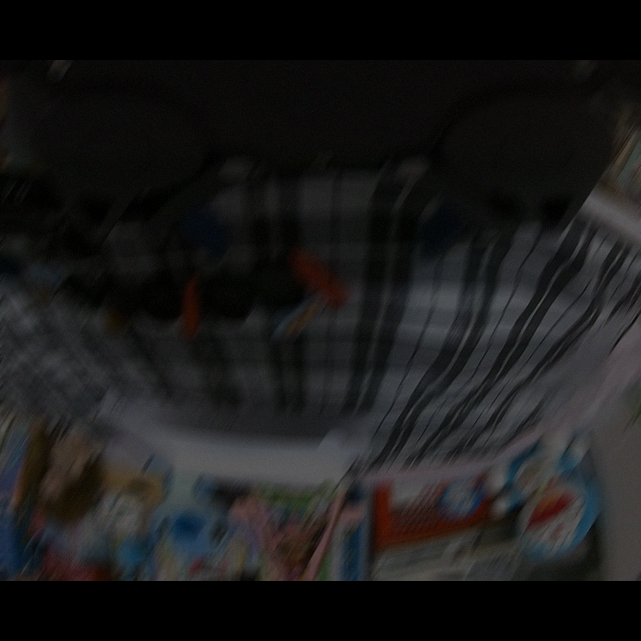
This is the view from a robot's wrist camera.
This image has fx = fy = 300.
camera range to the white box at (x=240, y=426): 26.1 cm
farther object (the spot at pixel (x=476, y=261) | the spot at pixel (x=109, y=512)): the spot at pixel (x=109, y=512)
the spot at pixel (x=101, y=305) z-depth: 17.8 cm
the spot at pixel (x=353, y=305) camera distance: 17.8 cm
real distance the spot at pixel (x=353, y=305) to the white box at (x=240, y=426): 16.4 cm
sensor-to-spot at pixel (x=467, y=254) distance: 15.2 cm
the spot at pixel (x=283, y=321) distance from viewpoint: 17.7 cm
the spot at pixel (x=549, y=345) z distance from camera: 20.5 cm
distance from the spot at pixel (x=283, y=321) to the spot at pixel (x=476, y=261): 12.0 cm
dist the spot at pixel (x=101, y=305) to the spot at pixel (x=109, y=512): 58.8 cm
